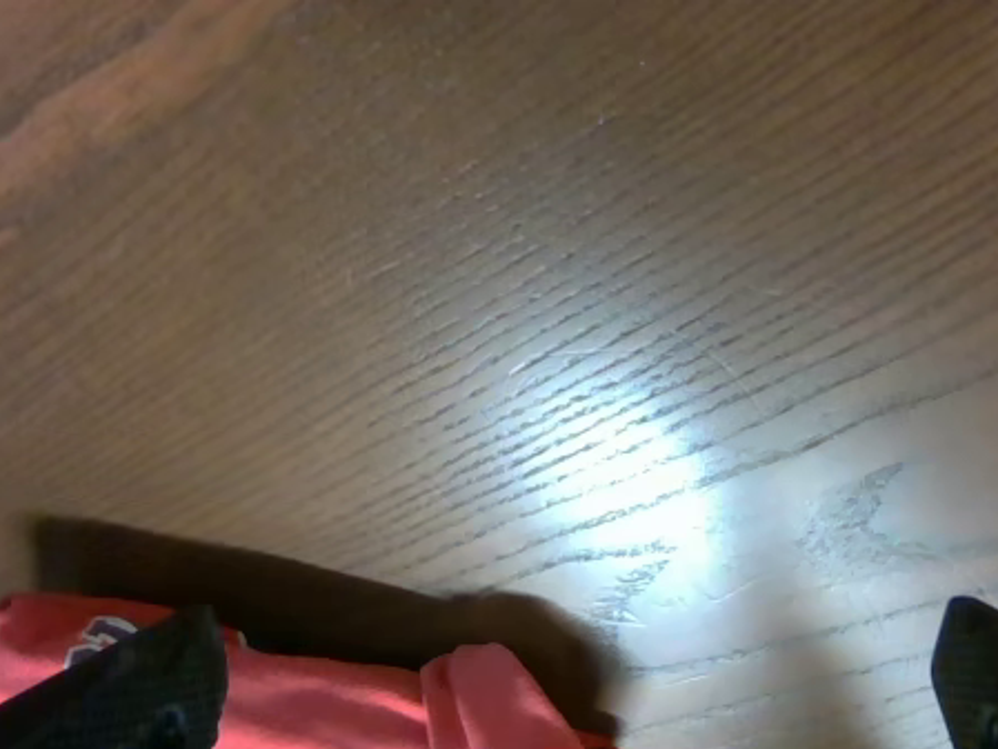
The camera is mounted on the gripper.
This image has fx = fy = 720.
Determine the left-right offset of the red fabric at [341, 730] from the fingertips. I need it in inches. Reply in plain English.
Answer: The TCP must translate sideways to align with the red fabric at [341, 730], by 3.1 inches to the left.
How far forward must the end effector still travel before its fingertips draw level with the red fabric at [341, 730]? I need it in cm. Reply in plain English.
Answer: The remaining forward travel before the fingers are even with the red fabric at [341, 730] is 9.8 centimetres.
